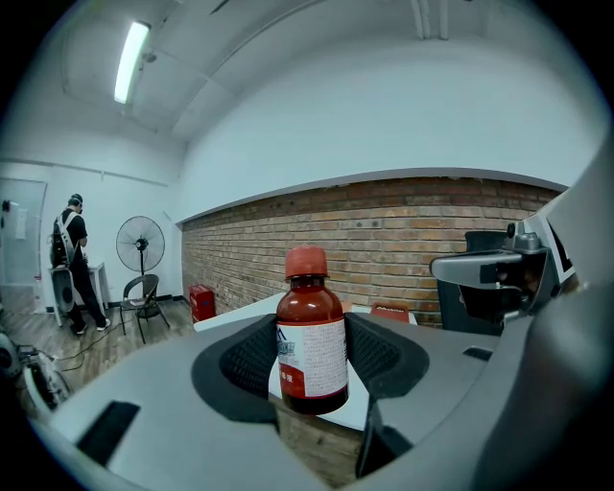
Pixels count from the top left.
<question>For this image, determine the depth of the point at column 354, row 268. (Unit: m) Tell me briefly.</question>
<answer>I'd estimate 0.752 metres.</answer>
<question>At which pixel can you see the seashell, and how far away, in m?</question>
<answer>There isn't a seashell in this view.</answer>
<question>Give me the depth of the small brown bottle seen at column 311, row 336. (Unit: m) Tell me briefly.</question>
<answer>It's about 0.071 metres away.</answer>
